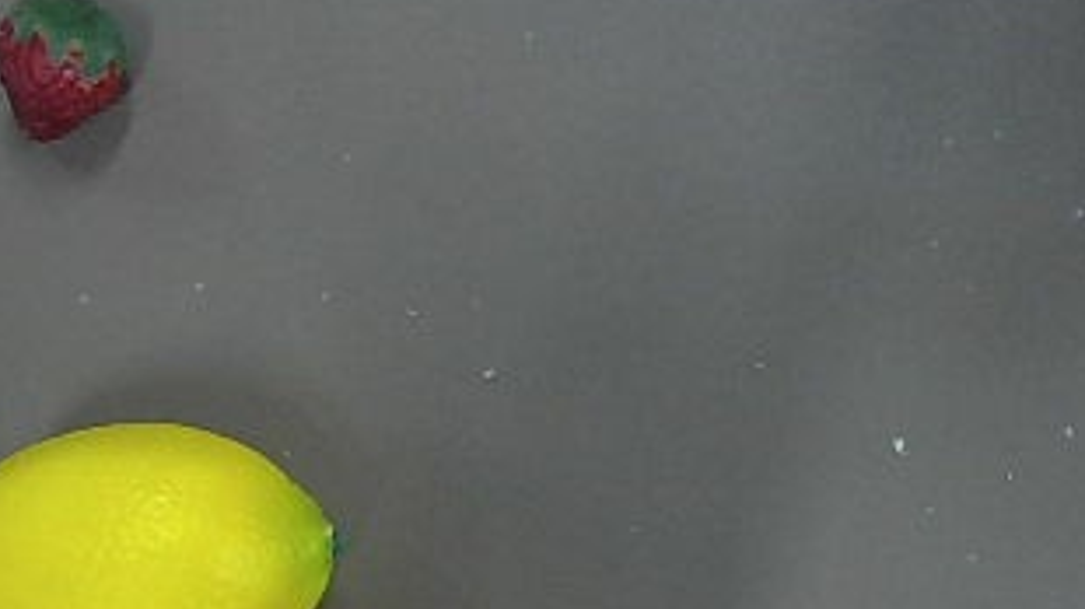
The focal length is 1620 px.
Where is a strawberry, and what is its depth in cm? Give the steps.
Position in the image: (57, 47)
Opposite edges: (3, 85), (116, 29)
Apparent size = sqrt((116 - 3)**2 + (85 - 29)**2) = 126 px
Actual size ~ 3.0 cm
Distance from the camera = focal length * actual size / apparent size = 1620 * 3.0 / 126 = 38.6 cm
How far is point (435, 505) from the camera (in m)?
0.391
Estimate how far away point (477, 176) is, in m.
0.394
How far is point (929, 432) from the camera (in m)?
0.370
